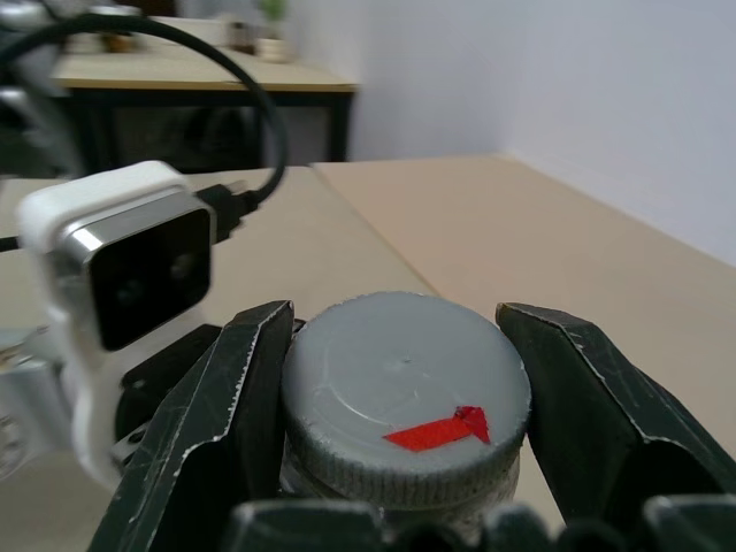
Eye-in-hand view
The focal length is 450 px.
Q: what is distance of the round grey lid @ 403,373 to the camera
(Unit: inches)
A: It's roughly 3.1 inches from the lens.
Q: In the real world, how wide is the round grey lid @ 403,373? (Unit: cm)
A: About 4.1 centimeters, judging by the image.
